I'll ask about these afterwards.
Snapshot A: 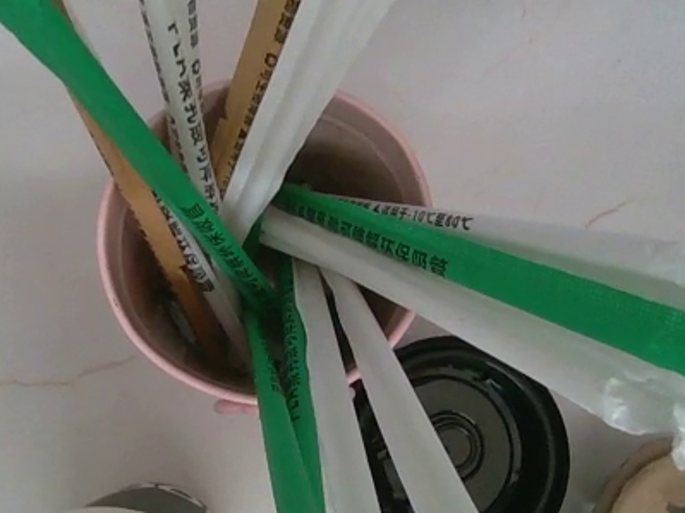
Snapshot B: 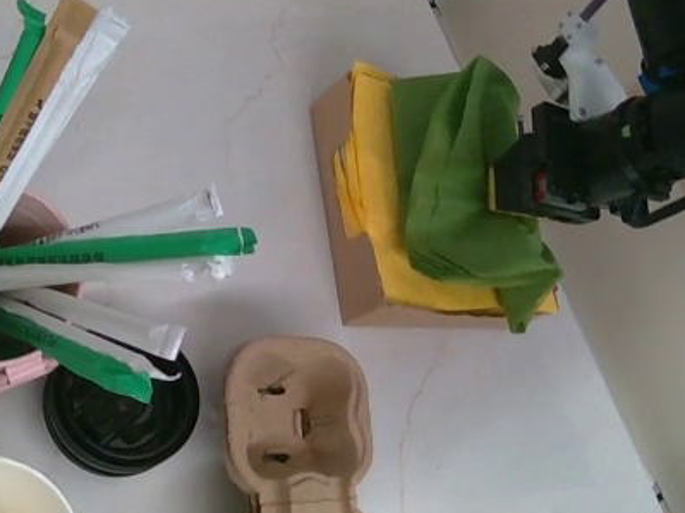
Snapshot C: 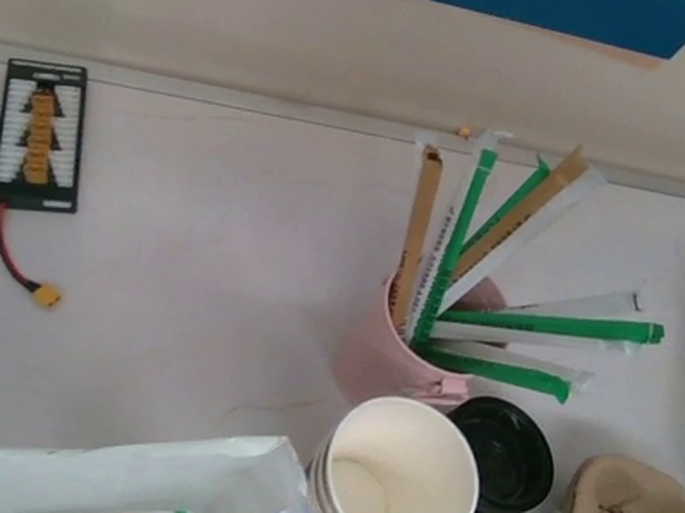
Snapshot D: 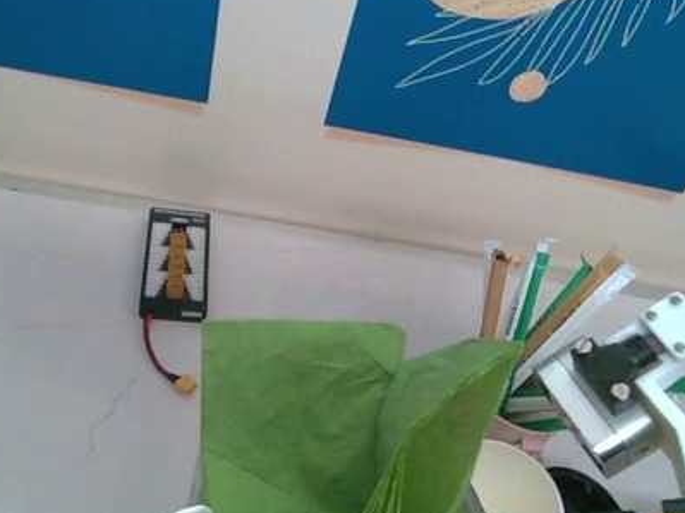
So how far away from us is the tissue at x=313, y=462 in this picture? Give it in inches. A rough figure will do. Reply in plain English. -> I'd estimate 10 inches.
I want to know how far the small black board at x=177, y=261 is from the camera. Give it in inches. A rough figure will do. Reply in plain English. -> Approximately 27 inches.
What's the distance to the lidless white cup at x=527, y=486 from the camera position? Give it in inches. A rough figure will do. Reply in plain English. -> The camera is 19 inches from the lidless white cup at x=527, y=486.
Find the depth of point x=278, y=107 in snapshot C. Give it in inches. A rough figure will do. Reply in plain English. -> Somewhere near 26 inches.
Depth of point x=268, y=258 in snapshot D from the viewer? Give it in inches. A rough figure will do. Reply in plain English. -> Around 30 inches.
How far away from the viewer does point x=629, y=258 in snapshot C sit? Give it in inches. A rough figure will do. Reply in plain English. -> Point x=629, y=258 in snapshot C sits about 28 inches away.
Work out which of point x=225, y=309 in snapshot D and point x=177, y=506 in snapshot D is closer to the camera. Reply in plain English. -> Point x=177, y=506 in snapshot D, I think.
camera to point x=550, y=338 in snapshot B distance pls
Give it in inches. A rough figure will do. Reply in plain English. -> Around 28 inches.
